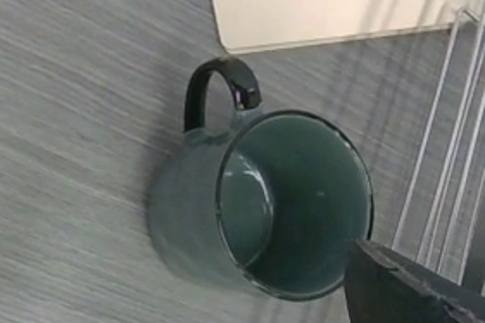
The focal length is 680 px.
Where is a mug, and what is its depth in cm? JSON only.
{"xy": [261, 202], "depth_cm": 40.0}
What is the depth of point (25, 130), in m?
0.354
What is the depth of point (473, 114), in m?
0.492
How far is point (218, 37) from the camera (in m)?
0.407
